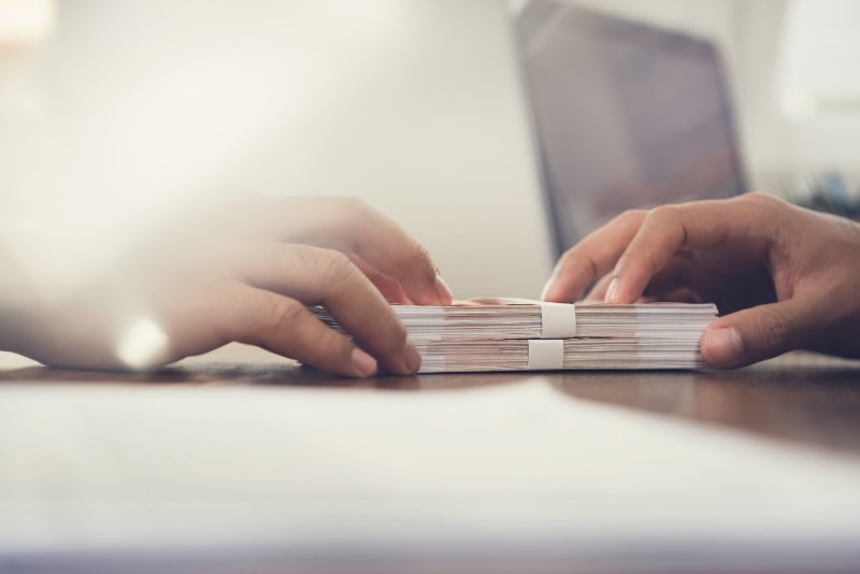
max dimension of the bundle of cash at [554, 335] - 14.8 centimeters
